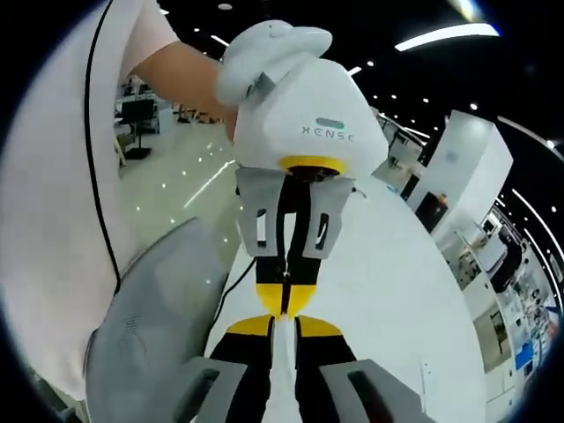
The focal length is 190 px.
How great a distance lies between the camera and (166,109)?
10.178 feet

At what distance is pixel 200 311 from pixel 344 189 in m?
0.337

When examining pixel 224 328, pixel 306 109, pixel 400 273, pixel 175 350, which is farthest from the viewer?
pixel 400 273

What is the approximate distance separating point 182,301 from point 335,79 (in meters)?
0.361

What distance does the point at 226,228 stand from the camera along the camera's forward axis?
6.320 feet

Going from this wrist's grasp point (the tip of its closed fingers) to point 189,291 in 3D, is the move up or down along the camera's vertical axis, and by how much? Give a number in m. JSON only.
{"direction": "down", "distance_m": 0.067}

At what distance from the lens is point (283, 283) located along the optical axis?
0.465ft

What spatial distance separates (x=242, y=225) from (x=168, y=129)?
496.0 cm

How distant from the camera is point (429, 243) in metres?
0.922

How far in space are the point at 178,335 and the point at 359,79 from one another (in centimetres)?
600.4

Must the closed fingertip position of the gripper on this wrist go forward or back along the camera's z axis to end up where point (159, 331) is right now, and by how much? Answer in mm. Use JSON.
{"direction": "forward", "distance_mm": 84}

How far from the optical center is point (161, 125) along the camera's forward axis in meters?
3.158

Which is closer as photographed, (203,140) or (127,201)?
(127,201)

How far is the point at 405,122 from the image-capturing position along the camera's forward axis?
162.76 inches

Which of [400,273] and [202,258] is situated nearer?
[202,258]

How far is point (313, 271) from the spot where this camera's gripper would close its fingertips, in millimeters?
27

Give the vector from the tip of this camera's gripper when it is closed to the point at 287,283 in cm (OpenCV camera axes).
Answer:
(-0.7, -0.9, 1.6)

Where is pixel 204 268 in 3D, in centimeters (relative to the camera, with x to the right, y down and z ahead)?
(-15.6, 8.5, 34.5)

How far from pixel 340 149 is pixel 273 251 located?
0.302 ft

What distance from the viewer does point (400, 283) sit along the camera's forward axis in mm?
552

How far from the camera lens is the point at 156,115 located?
2884mm

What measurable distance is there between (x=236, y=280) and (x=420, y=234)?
45.50 inches

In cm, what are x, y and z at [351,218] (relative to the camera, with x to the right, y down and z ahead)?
(30.6, -3.1, 79.0)

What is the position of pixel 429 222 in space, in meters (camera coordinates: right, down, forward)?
(2.092, -0.049, 2.043)

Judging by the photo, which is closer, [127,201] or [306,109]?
[306,109]

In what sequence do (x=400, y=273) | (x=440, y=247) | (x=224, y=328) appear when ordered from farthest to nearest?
1. (x=440, y=247)
2. (x=400, y=273)
3. (x=224, y=328)

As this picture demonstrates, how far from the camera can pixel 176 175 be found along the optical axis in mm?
2369
